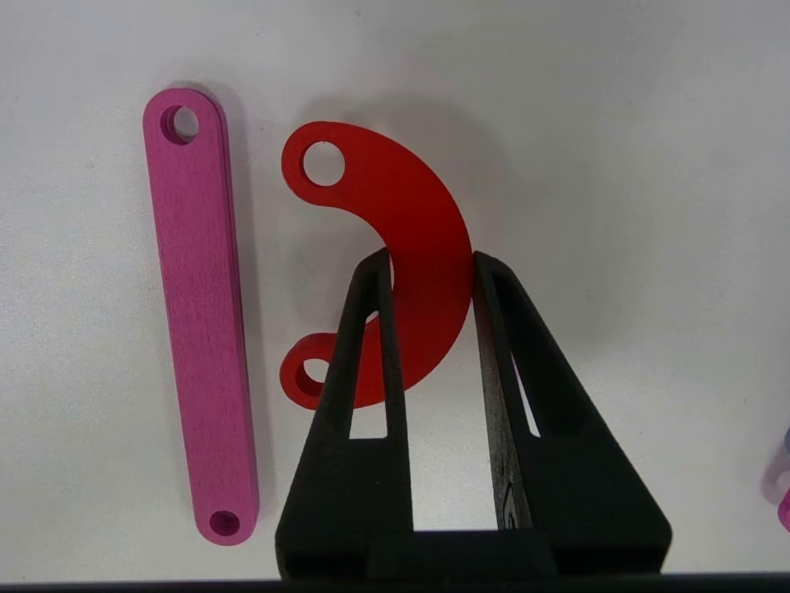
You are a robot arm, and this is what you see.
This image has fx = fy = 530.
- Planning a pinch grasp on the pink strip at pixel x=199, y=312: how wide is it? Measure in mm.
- 20 mm
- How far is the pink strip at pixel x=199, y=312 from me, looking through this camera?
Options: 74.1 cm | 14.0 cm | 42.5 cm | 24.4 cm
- 14.0 cm
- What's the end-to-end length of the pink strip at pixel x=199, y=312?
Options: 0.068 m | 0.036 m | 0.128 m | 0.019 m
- 0.128 m
